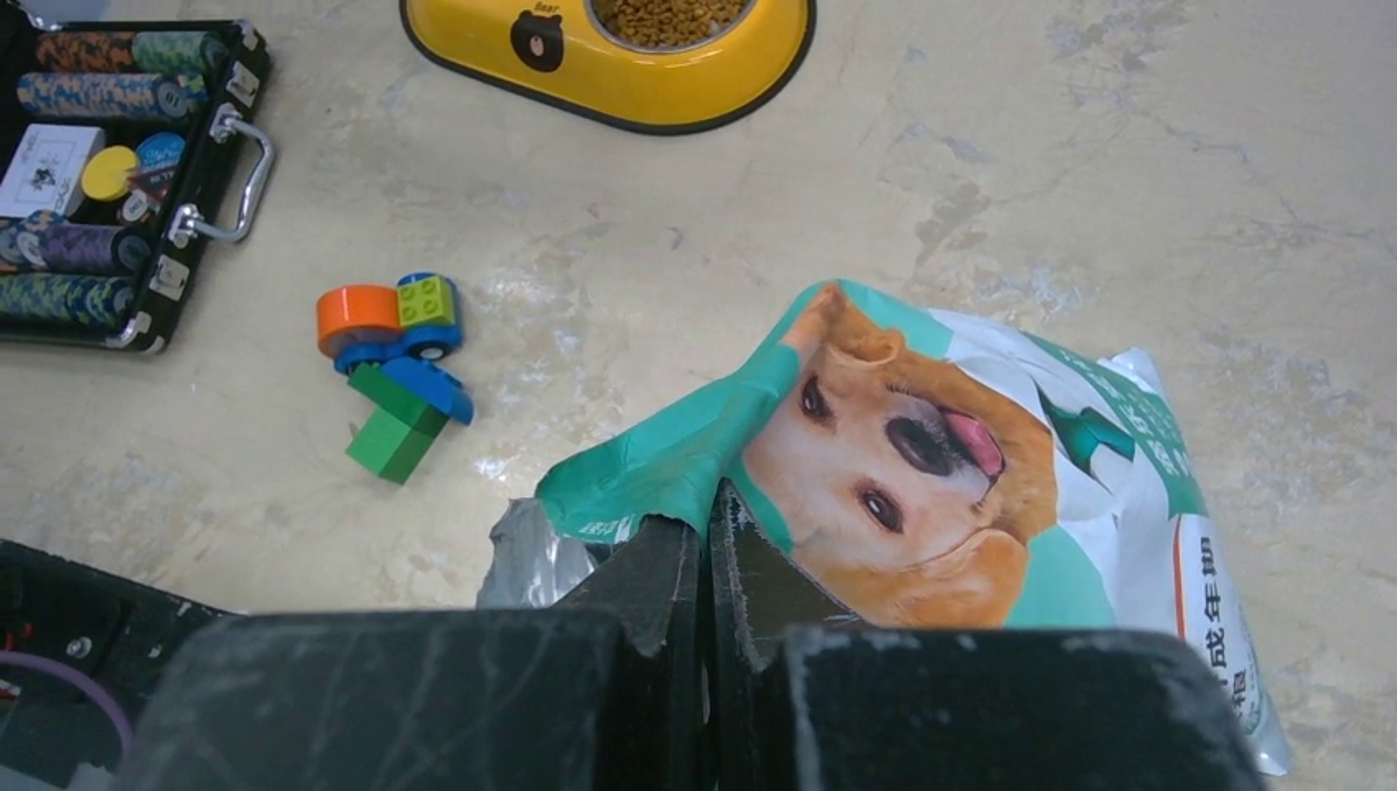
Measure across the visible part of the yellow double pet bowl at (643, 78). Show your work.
Actual span ≈ 29.9 cm
Opposite edges: (445, 67), (798, 67)
Apparent span = 798 − 445 = 353 px
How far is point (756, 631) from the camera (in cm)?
7.6
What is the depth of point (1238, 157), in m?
0.48
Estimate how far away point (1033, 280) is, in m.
0.48
